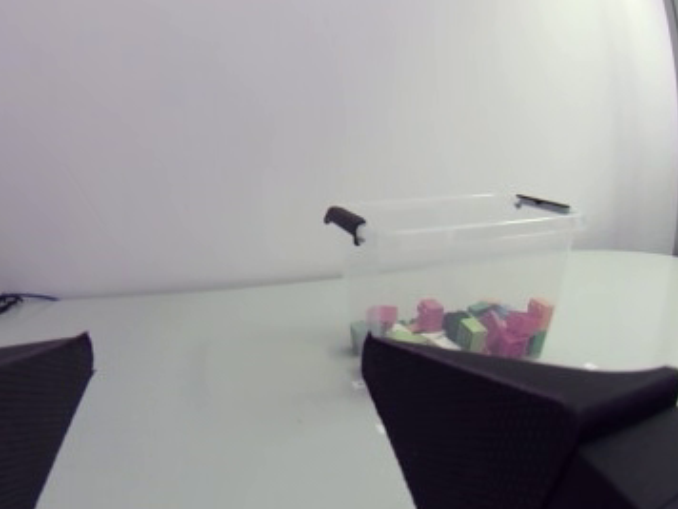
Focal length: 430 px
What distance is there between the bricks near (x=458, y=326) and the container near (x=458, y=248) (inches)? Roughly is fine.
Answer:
roughly 4 in
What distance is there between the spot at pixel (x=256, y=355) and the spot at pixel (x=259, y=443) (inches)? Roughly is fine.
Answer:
roughly 7 in
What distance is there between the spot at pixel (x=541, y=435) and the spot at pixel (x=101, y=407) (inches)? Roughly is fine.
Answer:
roughly 18 in
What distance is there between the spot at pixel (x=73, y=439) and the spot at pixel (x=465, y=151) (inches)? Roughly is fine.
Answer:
roughly 33 in
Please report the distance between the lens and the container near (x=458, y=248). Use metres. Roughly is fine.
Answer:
I'd say 0.39 m.
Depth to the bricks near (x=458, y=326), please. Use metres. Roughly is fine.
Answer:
The depth is 0.44 m.
